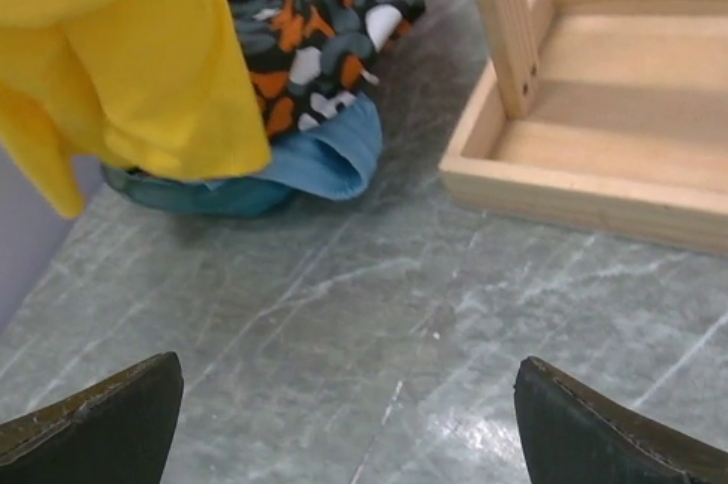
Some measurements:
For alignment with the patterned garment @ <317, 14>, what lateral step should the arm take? left: 1.3 inches
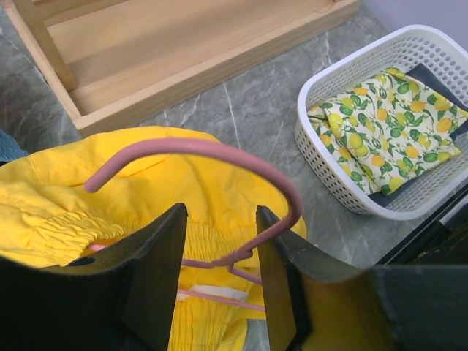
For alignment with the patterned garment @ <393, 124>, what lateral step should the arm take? right: 10.7 inches
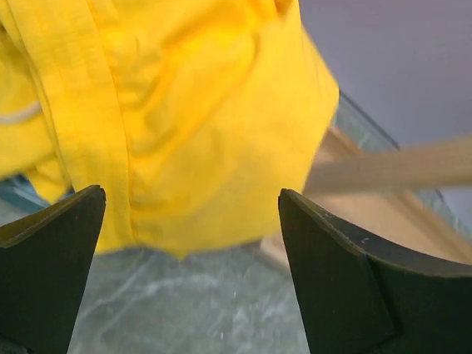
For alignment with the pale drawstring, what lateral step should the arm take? left: 5.2 inches
